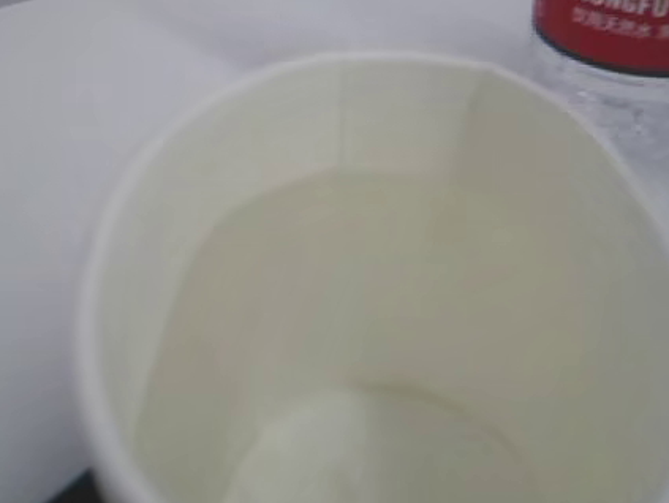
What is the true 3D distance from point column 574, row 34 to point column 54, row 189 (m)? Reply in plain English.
The direct distance between point column 574, row 34 and point column 54, row 189 works out to 0.168 m.

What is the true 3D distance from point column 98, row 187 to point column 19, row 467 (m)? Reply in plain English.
The direct distance between point column 98, row 187 and point column 19, row 467 works out to 0.101 m.

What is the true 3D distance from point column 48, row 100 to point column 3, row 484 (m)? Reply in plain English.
The direct distance between point column 48, row 100 and point column 3, row 484 works out to 0.157 m.

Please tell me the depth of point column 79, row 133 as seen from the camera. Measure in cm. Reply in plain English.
Along the camera's viewing axis, point column 79, row 133 is 27.0 cm out.

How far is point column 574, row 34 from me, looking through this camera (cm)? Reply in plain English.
The estimated depth of point column 574, row 34 from the camera is 23.5 cm.

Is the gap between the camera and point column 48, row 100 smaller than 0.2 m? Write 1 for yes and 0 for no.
0

